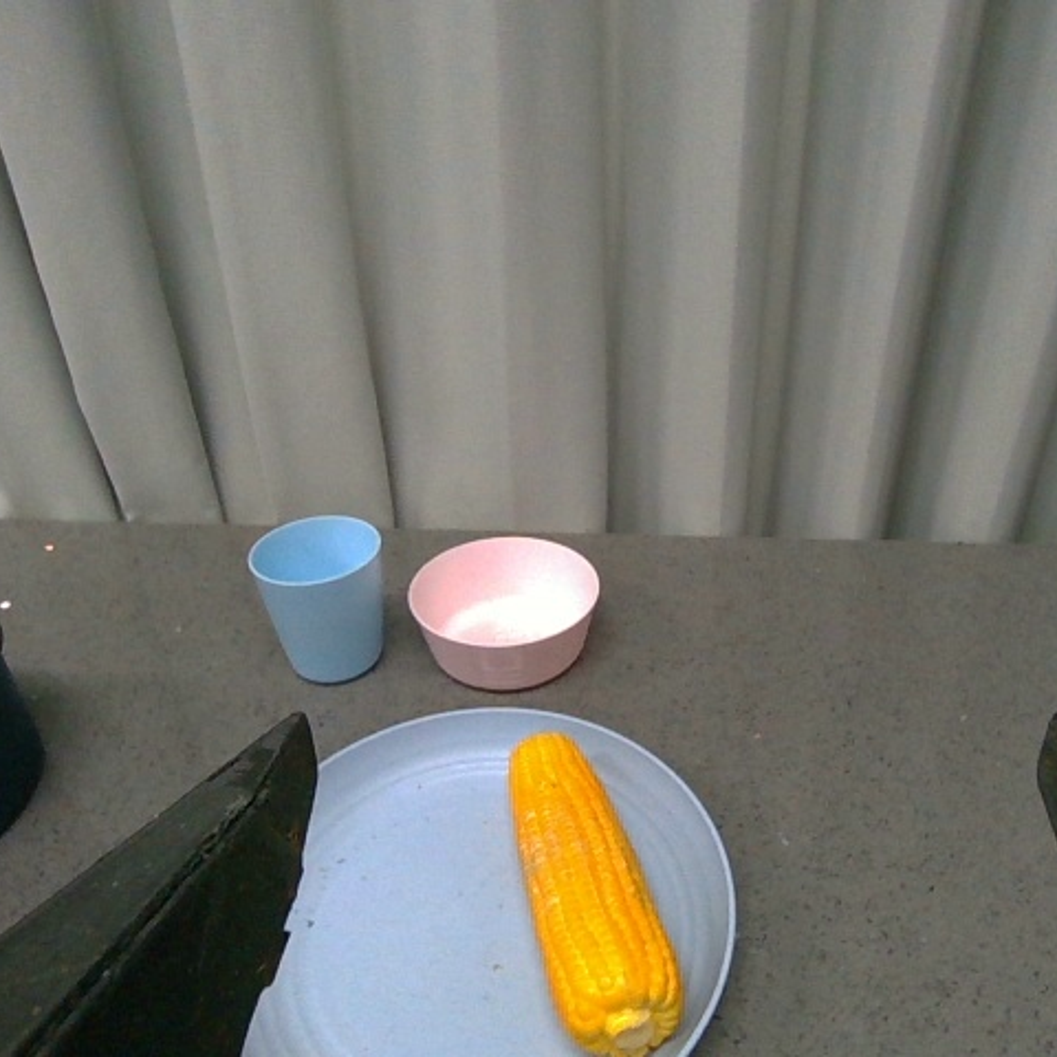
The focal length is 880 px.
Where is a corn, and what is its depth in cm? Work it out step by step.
Location: (593, 892)
Edges: (532, 909), (645, 881)
Apparent size = √((645 - 532)² + (909 - 881)²) = 116 px
Real size ≈ 4.8 cm
Distance = focal length · real size / apparent size = 880 · 4.8 / 116 = 36.4 cm
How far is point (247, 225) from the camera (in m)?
0.569
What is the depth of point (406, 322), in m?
0.634
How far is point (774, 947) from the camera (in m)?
0.385
